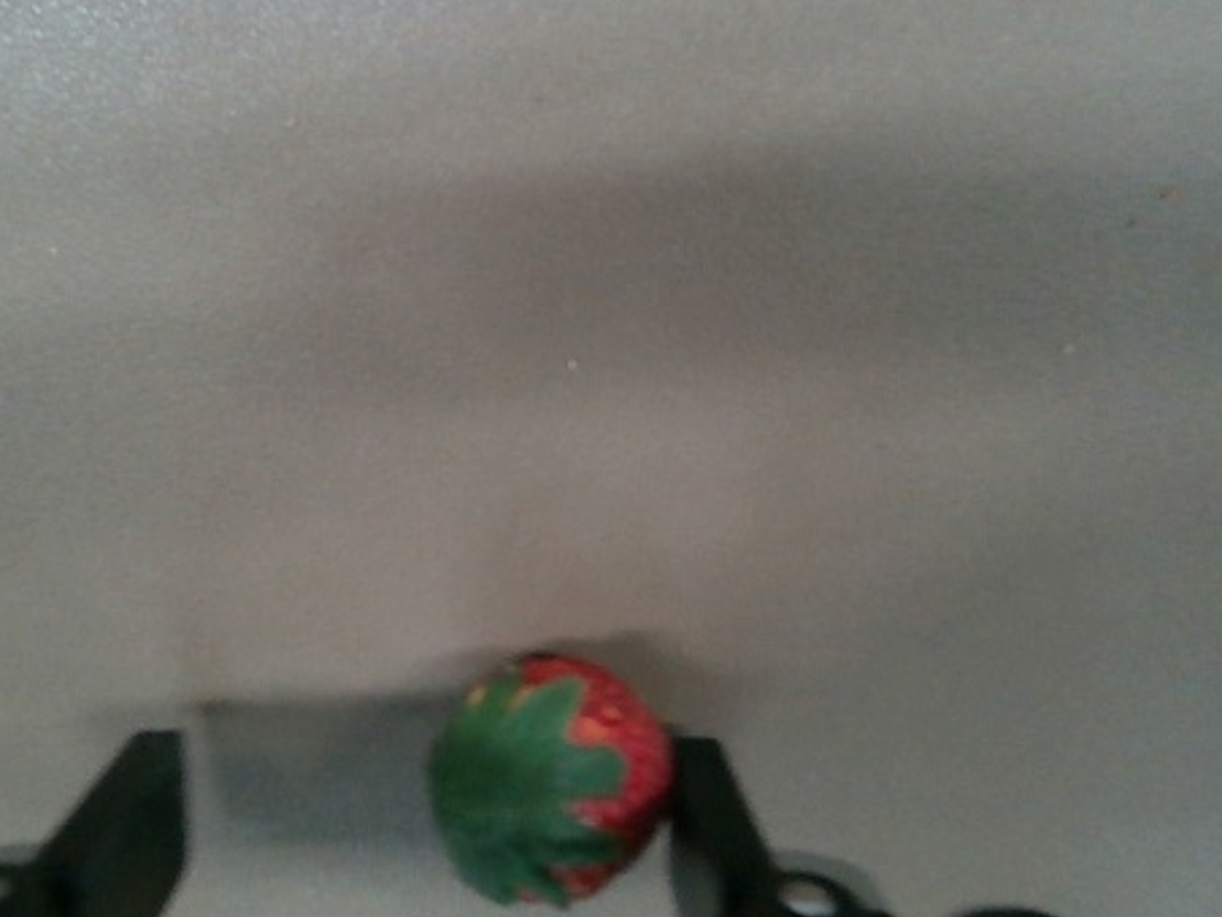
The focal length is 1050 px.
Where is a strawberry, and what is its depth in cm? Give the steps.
Position in the image: (547, 772)
Edge pixels: (456, 871), (634, 693)
Size in pixels = √((634 − 456)² + (871 − 693)²) = 252 px
Actual size ≈ 3.3 cm
Distance = focal length × actual size ÷ size in pixels = 1050 × 3.3 ÷ 252 = 13.8 cm
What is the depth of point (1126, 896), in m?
0.160
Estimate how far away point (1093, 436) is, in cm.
14.0
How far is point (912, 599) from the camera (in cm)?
14.8
